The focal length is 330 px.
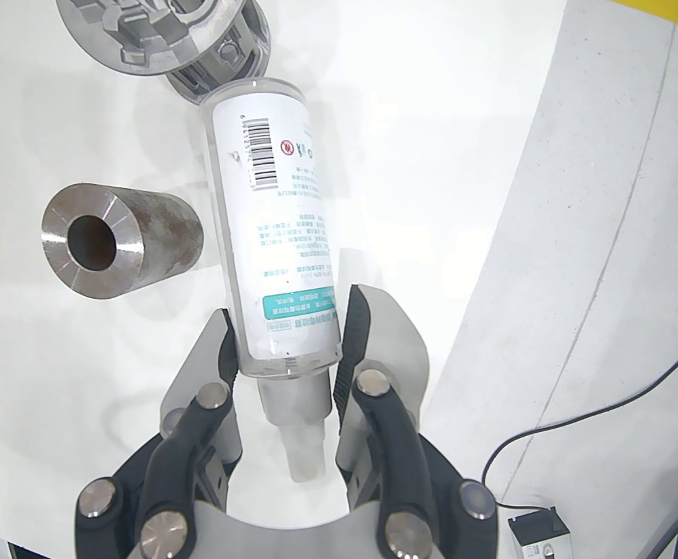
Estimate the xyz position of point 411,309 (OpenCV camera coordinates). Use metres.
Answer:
(0.033, 0.015, 0.154)

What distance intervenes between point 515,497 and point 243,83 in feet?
3.328

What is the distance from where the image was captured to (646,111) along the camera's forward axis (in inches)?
25.39

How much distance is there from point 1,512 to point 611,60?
1047 millimetres

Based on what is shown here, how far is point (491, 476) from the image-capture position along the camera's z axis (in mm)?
775

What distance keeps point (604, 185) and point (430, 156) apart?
0.724 meters

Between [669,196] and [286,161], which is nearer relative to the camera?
[286,161]

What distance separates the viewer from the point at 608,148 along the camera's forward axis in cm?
65.4

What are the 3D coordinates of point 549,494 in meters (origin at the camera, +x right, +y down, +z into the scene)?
(0.508, 0.521, 0.786)

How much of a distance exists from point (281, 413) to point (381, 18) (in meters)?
0.151

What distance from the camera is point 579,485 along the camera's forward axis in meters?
0.783

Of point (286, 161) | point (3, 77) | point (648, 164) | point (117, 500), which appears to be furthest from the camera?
point (648, 164)

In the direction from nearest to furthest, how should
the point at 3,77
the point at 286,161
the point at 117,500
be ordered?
the point at 117,500 → the point at 286,161 → the point at 3,77

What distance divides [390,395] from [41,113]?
191 millimetres

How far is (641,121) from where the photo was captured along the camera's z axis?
648mm

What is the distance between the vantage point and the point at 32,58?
0.129m

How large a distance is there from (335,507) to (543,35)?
24.8cm

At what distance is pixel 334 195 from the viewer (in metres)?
0.143

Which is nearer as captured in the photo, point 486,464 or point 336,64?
point 336,64

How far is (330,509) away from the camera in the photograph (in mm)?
184

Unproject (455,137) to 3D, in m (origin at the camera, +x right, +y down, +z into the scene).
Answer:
(0.047, -0.057, 0.138)

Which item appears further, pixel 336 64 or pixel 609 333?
pixel 609 333

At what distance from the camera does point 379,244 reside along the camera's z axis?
14.8 cm
